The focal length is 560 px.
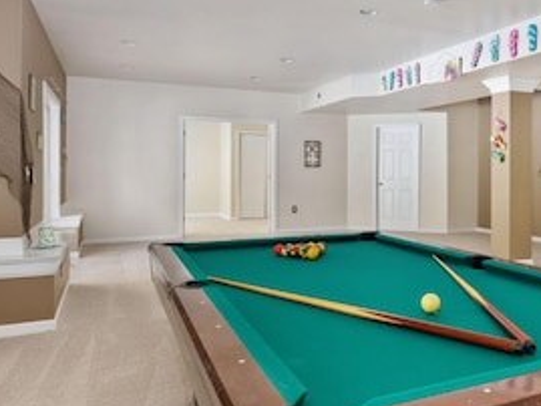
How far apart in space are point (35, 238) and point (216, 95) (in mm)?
4379

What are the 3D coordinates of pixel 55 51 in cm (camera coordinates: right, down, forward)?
(-209, -158, 632)

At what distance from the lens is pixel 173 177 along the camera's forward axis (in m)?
8.41

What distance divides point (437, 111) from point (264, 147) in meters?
3.57

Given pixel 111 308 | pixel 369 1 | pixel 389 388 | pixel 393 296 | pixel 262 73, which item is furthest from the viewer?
pixel 262 73

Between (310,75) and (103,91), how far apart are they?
2.90 m

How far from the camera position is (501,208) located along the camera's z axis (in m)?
5.46

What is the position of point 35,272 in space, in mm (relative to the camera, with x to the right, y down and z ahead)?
(-1427, 425, 4095)

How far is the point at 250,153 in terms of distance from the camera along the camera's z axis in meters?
10.5

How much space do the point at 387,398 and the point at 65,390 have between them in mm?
2481

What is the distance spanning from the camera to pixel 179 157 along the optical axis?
834 centimetres

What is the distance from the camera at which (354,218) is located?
9058mm

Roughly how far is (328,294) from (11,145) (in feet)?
9.52

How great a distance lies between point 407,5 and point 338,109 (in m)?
4.50

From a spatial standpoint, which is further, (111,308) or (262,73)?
(262,73)

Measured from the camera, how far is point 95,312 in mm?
4554

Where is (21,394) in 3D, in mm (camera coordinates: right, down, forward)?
(-1110, 891, 3065)

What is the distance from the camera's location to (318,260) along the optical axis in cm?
266

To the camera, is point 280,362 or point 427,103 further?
point 427,103

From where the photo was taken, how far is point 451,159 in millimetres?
8197

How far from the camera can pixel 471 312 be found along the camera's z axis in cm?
158

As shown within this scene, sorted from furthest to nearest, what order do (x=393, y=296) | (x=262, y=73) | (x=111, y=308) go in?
(x=262, y=73), (x=111, y=308), (x=393, y=296)

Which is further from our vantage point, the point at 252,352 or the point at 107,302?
the point at 107,302
